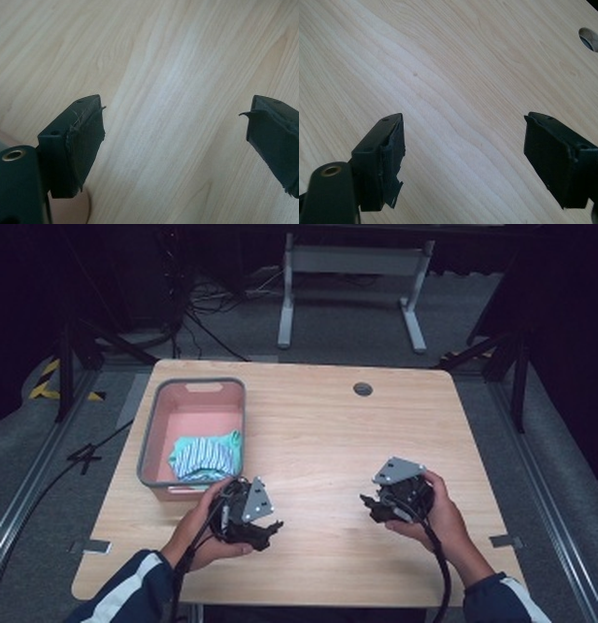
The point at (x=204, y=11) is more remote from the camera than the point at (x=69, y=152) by six inches.
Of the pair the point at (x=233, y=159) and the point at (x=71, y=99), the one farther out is the point at (x=71, y=99).
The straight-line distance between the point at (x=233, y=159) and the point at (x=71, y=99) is seven inches.
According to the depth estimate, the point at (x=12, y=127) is nine inches from the camera.
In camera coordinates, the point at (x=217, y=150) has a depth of six inches.
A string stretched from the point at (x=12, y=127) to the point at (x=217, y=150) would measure eight inches.
